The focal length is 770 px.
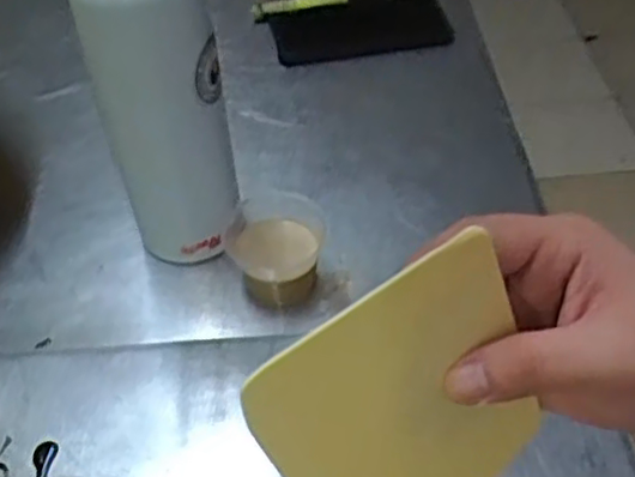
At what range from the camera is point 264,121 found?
702mm

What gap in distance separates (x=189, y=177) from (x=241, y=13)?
353 millimetres

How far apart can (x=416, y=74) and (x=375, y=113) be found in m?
0.063

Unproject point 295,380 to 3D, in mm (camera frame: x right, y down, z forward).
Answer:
(-6, 41, 221)

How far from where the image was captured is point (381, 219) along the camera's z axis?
60.5cm

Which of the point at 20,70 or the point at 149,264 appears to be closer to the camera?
the point at 149,264

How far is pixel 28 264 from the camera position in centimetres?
57.8

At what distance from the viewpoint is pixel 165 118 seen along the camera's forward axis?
19.17 inches

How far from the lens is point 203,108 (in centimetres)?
48.9

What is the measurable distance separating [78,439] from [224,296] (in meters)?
0.146

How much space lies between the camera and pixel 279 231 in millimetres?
547

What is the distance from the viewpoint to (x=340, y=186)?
63.2 cm

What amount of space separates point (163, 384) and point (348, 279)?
0.155 m

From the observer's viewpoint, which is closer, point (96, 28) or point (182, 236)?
point (96, 28)

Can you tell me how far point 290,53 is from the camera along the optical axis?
76.1cm

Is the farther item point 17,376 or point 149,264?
point 149,264

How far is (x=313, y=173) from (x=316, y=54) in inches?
7.05

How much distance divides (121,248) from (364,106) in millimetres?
266

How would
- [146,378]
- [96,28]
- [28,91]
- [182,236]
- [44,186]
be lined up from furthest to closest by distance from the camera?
[28,91], [44,186], [182,236], [146,378], [96,28]

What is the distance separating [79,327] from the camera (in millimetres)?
537

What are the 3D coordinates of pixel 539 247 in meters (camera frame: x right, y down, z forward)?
(0.074, 0.003, 0.259)

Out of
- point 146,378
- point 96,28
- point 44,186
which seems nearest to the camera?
point 96,28

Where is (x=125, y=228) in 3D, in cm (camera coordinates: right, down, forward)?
(-15.2, -0.8, 60.9)
